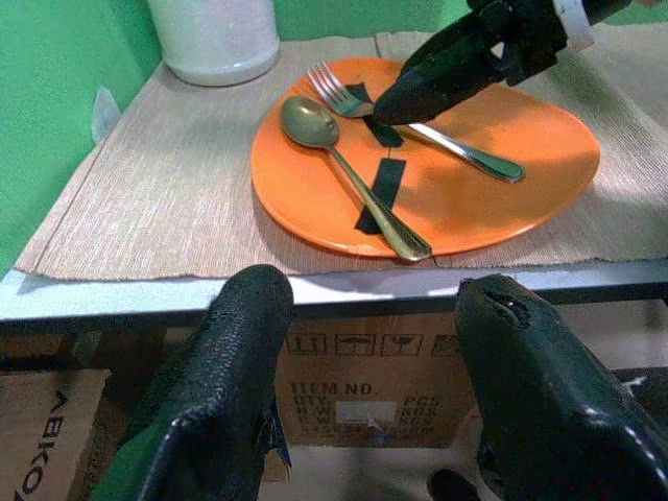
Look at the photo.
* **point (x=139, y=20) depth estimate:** 36.4 cm
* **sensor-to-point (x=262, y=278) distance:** 9.0 cm
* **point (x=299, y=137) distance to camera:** 29.7 cm
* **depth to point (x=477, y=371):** 8.8 cm
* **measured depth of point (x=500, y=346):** 7.7 cm
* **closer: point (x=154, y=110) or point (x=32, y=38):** point (x=32, y=38)
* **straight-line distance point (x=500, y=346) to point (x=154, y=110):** 34.1 cm
